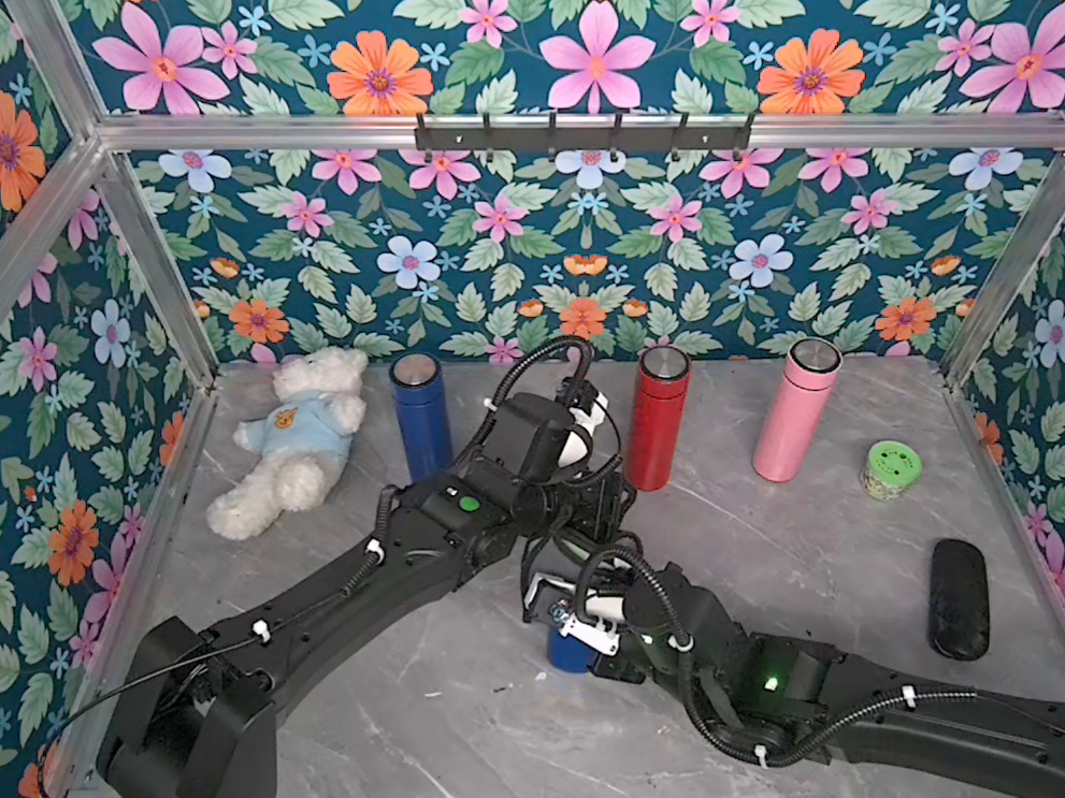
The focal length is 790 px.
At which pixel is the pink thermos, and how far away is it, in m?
(812, 364), 0.933 m
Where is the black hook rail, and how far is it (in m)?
(486, 139), 0.936 m
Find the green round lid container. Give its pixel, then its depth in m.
(891, 466), 1.045 m
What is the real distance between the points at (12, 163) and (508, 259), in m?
0.589
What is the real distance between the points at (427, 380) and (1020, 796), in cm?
67.3
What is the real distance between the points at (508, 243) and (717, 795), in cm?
73.9
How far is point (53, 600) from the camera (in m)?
0.913
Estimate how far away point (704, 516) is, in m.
1.068
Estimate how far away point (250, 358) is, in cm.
125.8
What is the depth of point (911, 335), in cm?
122.5
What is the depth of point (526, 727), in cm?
88.0
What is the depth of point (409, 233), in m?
1.088
